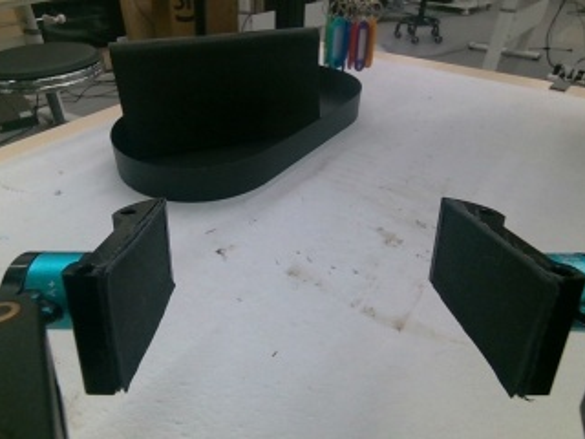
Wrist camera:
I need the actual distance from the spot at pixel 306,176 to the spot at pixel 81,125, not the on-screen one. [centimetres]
~29.3 centimetres
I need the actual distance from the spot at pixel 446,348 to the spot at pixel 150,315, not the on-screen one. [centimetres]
~17.2 centimetres
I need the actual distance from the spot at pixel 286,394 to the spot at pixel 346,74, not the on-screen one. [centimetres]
~38.5 centimetres
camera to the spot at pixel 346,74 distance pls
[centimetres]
~46.9 centimetres
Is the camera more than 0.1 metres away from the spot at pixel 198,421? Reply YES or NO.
YES
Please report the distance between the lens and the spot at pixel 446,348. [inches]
~8.3 inches
